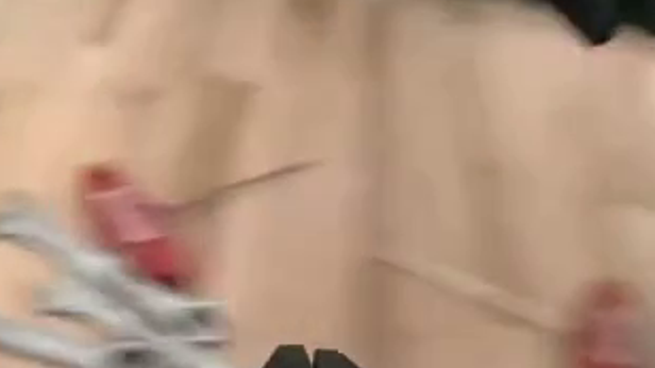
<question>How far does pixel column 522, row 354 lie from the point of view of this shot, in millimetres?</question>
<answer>Around 320 millimetres</answer>
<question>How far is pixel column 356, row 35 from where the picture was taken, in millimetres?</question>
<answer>Around 480 millimetres</answer>
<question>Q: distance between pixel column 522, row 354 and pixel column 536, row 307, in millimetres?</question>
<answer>Around 32 millimetres</answer>
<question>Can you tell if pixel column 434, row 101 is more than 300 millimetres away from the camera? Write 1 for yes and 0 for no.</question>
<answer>1</answer>
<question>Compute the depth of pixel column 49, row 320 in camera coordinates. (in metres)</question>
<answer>Around 0.265 metres</answer>
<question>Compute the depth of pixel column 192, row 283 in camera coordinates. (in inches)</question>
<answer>Around 11.8 inches</answer>
